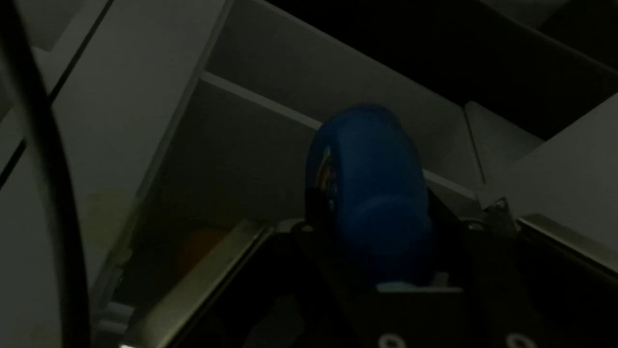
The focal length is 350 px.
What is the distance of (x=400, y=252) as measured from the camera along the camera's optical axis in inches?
5.09

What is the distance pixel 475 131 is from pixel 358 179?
244mm

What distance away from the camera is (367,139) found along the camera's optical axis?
0.148 meters

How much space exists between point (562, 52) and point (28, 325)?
0.447 metres

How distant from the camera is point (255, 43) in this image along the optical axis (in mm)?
300

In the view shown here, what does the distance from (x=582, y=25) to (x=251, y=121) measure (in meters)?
0.742

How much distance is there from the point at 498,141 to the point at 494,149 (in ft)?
0.064

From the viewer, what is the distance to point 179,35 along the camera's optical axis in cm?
21.6

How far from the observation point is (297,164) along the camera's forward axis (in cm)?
26.3

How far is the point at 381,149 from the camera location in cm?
14.3

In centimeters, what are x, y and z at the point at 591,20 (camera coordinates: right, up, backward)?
(51.5, 28.2, -64.7)

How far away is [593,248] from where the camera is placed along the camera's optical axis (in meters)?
0.111

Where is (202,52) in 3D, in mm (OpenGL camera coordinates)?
(-66, 76, -220)

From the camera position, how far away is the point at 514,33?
1.095 ft

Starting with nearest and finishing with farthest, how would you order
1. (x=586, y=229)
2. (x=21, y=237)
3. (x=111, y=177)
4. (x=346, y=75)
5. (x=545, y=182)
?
(x=21, y=237) → (x=111, y=177) → (x=586, y=229) → (x=545, y=182) → (x=346, y=75)

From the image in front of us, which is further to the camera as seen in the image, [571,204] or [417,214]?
[571,204]

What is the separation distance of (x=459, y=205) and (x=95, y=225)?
9.72 inches

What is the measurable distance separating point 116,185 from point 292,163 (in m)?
0.133

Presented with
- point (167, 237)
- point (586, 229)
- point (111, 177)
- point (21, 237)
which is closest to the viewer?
point (21, 237)

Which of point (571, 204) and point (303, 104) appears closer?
point (571, 204)

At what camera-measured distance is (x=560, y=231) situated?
12.0 centimetres

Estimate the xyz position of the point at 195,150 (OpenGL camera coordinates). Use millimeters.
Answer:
(-84, 18, -262)

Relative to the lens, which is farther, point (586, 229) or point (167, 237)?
point (167, 237)
